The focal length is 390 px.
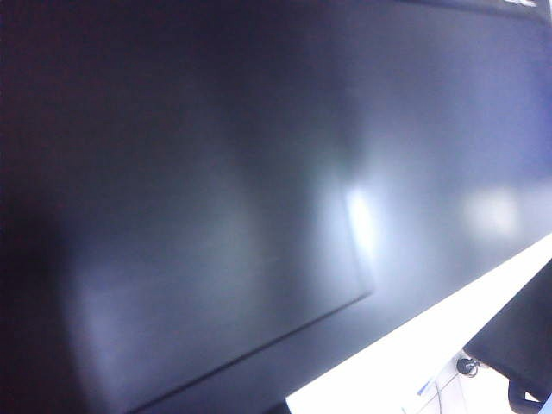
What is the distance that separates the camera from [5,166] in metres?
0.068

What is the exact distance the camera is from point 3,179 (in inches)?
2.66

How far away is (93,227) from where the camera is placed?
0.238ft

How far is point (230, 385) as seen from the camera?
7.9cm

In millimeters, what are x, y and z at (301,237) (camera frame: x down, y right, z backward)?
(7, 4, -95)

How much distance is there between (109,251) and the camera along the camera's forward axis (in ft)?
0.240

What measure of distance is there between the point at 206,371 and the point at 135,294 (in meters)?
0.021

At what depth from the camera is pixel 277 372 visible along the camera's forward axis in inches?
3.34

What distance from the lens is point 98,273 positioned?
0.235 feet

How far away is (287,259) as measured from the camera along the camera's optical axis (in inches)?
3.60

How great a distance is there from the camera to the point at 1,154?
0.224 feet

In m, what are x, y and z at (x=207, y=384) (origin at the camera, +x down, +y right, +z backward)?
(0.035, -0.015, -0.077)

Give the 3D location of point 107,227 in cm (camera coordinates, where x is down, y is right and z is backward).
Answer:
(0.4, -3.3, -7.4)
